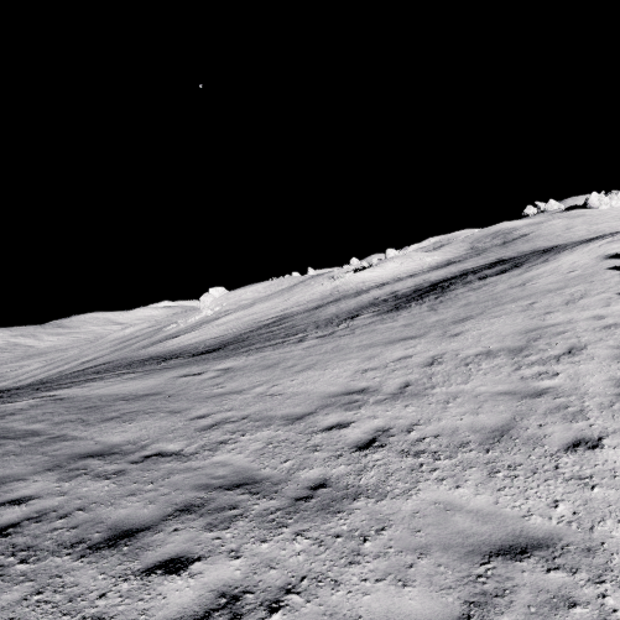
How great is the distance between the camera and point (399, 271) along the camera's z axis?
46353 mm

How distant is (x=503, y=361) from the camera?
930 cm

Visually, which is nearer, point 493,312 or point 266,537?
point 266,537

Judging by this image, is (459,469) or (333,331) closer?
(459,469)

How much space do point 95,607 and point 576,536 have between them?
5.20 meters

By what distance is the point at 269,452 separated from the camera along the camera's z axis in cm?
736

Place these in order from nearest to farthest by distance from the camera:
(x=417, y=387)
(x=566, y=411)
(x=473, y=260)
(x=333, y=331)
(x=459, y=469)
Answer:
(x=459, y=469) → (x=566, y=411) → (x=417, y=387) → (x=333, y=331) → (x=473, y=260)

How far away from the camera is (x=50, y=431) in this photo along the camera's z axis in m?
11.2

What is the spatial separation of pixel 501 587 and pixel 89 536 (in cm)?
519

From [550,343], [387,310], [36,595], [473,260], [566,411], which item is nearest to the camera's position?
[36,595]

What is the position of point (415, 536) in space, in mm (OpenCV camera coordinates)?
(1247, 2692, 4465)

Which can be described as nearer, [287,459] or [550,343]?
[287,459]

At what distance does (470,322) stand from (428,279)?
19772 mm

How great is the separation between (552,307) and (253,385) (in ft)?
32.0

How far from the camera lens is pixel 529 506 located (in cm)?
468

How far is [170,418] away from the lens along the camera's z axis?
10.4m

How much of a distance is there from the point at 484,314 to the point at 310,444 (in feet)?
29.5

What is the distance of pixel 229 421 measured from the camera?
937 centimetres

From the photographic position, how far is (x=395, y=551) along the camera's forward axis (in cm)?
426

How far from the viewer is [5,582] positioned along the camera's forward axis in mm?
4503

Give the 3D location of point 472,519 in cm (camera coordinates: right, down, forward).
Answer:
(199, 258, 464)

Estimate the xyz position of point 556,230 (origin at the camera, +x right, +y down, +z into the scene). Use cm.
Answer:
(2830, -886, 4576)

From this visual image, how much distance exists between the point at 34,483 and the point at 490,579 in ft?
26.1
